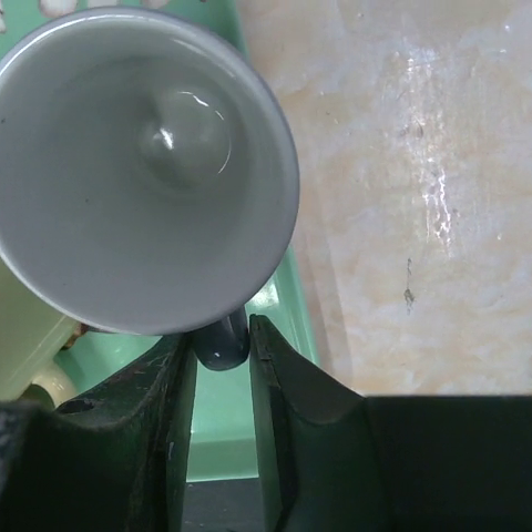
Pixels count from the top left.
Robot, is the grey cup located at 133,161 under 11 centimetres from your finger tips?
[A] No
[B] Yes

[B]

